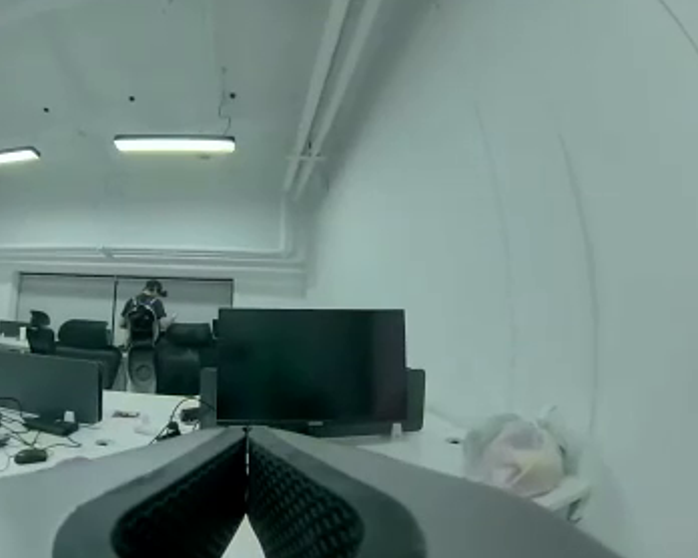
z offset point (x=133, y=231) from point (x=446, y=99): 6.3 ft.
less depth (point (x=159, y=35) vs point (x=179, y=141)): Point (x=159, y=35).
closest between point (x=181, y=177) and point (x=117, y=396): Point (x=117, y=396).
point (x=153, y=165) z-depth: 11.2 ft.
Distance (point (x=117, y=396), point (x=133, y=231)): 9.9 ft.
